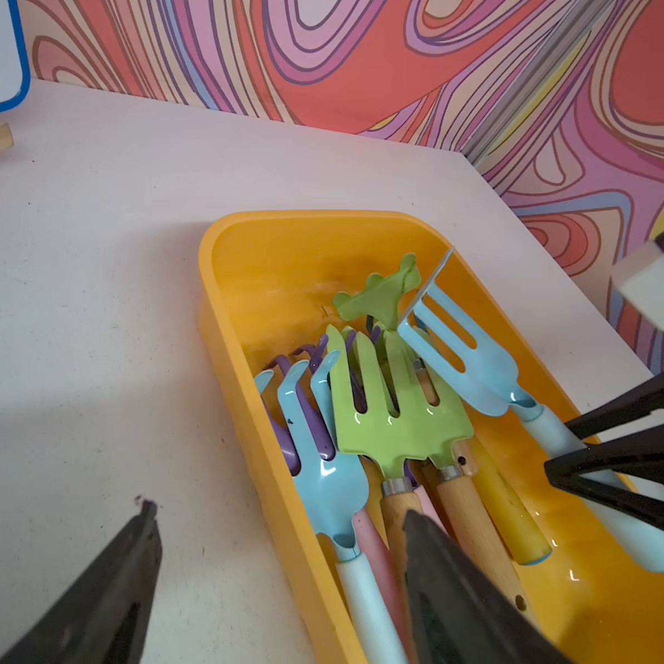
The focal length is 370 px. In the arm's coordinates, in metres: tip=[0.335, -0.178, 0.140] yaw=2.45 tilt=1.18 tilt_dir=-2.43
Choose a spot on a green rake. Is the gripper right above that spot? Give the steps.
Green rake: pixel (385, 432)
Where the gripper would land: (184, 591)
Gap right in the image: about 0.111 m
Gap up in the image: about 0.081 m
Image right, in the arm's axes = (cos(yaw), sin(yaw)) = (cos(2.45), sin(2.45)) = (-0.770, 0.638)
Image up, in the arm's axes = (-sin(yaw), cos(yaw)) = (-0.638, -0.770)
Move = gap right * image right + gap up * image up = 0.111 * (-0.770, 0.638) + 0.081 * (-0.638, -0.770) = (-0.137, 0.008) m
Target = tip + move = (0.335, -0.178) + (-0.137, 0.008) = (0.198, -0.170) m
Length of the move = sqrt((-0.137)^2 + 0.008^2) = 0.137 m
Lined up (within 0.02 m)? 0.137 >= 0.02, so no
